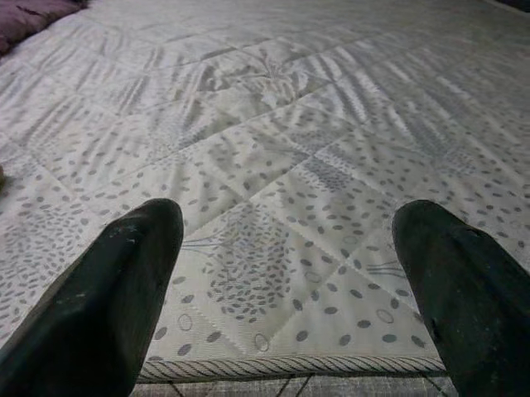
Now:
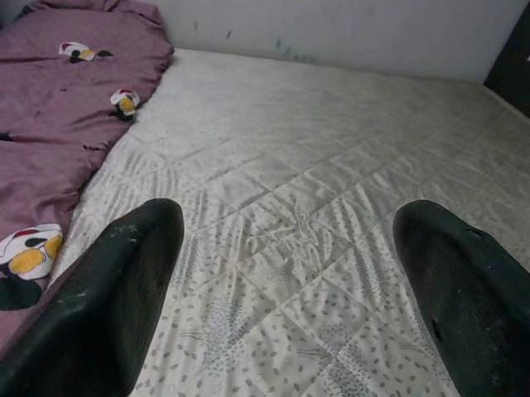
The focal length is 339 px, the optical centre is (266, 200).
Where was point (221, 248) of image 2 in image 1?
[178, 83]
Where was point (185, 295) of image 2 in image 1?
[130, 113]
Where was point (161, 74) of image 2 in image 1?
out of view
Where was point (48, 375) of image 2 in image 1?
on the gripper
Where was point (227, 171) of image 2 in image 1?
[189, 36]
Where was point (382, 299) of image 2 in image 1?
[368, 117]
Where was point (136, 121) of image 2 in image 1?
[87, 7]
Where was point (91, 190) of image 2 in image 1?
[27, 45]
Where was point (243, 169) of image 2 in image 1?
[208, 34]
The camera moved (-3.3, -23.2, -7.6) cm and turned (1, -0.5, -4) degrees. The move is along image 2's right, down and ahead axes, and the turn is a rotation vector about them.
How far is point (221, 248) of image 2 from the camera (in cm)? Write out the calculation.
Same point in image 1: (178, 83)
Lens distortion: small
Without the rotation = (178, 83) rotated by (-1, 0.5, 4) degrees = (190, 84)
Disparity in y = 84 - 248 = -164 px
Pixels from centre = 84 - 200 = -116 px
Depth = (focal length × move down - pixels from centre × move ahead) / disparity = (339 × (-23.2) - (-116) × (-7.6)) / (-164) = (-7864.8 - 881.6) / (-164) = -8746.4 / (-164) = 53.3 cm
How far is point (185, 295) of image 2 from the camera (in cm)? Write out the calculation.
Same point in image 1: (130, 113)
Lens distortion: small
Without the rotation = (130, 113) rotated by (-1, 0.5, 4) degrees = (140, 110)
Disparity in y = 110 - 295 = -185 px
Pixels from centre = 110 - 200 = -90 px
Depth = (focal length × move down - pixels from centre × move ahead) / disparity = (339 × (-23.2) - (-90) × (-7.6)) / (-185) = (-7864.8 - 684) / (-185) = -8548.8 / (-185) = 46.2 cm
